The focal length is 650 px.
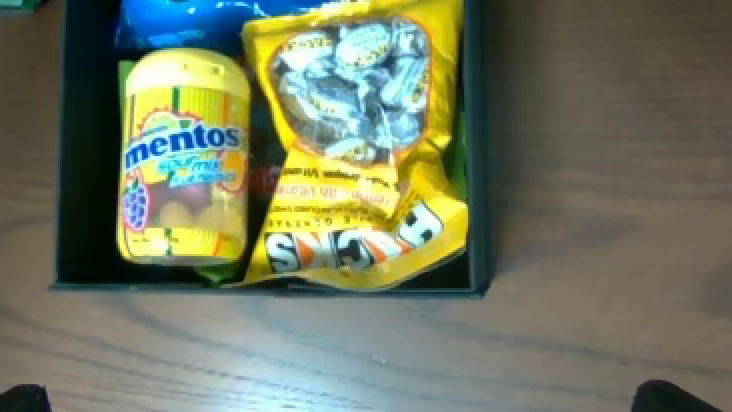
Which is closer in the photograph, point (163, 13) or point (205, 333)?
point (163, 13)

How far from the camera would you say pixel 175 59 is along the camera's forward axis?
0.282 m

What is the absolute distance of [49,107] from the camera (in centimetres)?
39.5

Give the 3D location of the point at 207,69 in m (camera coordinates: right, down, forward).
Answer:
(-0.070, -0.061, 0.283)

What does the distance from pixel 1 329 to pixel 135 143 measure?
0.203 meters

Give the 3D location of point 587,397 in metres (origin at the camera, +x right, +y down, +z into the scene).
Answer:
(0.105, 0.091, 0.316)

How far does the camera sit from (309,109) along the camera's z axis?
0.973 ft

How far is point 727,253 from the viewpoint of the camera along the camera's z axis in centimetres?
30.7

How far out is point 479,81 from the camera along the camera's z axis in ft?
0.987

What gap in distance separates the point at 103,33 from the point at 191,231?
0.132 metres

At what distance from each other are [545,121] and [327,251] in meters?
0.130

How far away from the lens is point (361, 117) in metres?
0.290

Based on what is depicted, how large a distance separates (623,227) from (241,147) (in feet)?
0.606

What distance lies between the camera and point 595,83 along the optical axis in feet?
1.064

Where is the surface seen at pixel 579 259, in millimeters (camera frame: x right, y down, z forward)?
(103, 26, 321)

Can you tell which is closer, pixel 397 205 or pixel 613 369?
pixel 397 205

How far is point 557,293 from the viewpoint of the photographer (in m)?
0.322

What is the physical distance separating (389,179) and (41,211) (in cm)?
23.8

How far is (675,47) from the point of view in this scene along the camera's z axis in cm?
31.7

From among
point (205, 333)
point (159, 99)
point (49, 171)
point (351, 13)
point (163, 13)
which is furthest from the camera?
point (49, 171)

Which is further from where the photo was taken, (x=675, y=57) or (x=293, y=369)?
(x=293, y=369)

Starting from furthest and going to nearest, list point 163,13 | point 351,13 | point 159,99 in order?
point 163,13 > point 351,13 > point 159,99

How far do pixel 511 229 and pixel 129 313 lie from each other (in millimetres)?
222
